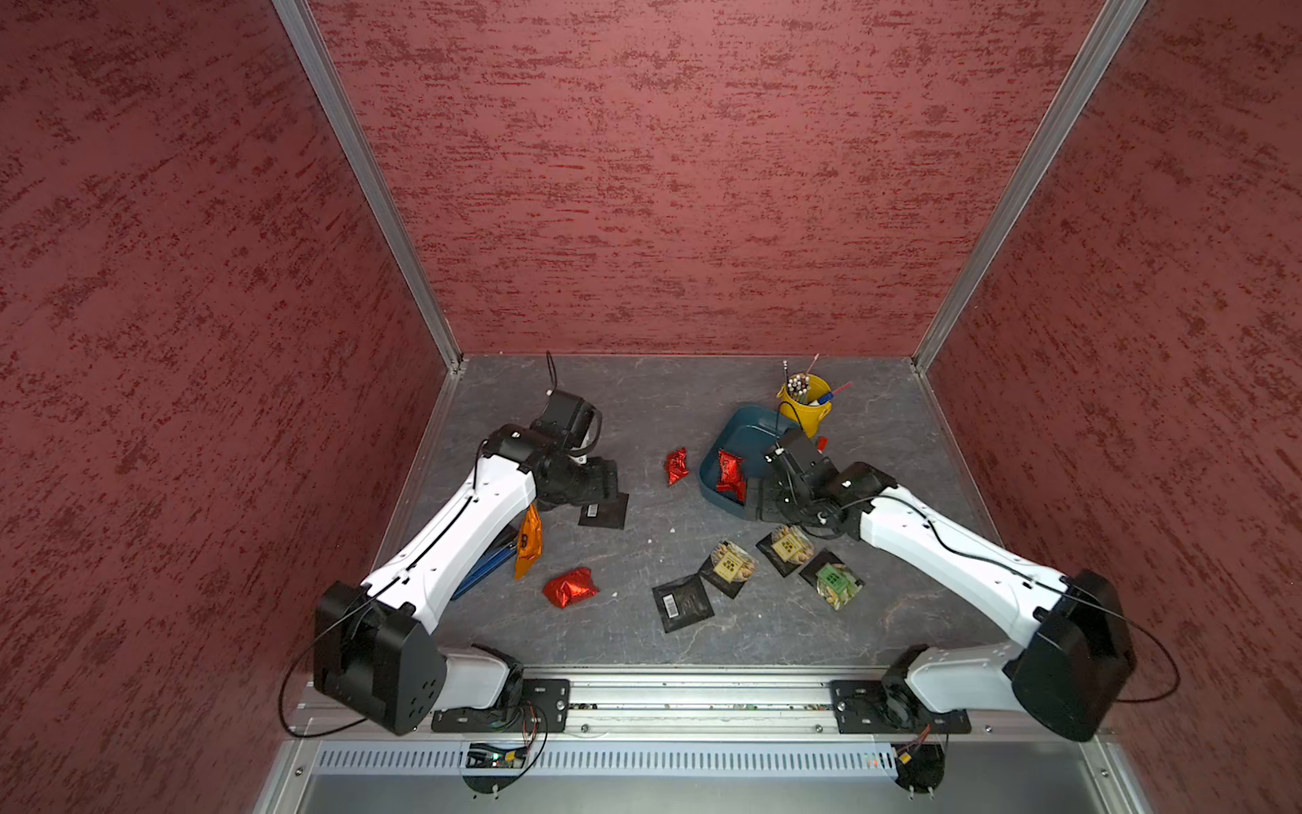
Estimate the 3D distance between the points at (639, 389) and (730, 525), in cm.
40.1
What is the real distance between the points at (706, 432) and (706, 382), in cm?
15.2
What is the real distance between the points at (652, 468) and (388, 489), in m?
0.54
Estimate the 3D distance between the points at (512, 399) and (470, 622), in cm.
49.5
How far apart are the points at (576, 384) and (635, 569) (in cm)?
47.9
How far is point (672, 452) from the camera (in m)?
1.06
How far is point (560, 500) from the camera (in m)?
0.68
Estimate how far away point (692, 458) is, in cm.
104.8
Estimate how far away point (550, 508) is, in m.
0.73
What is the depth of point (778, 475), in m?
0.66
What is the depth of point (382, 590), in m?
0.42
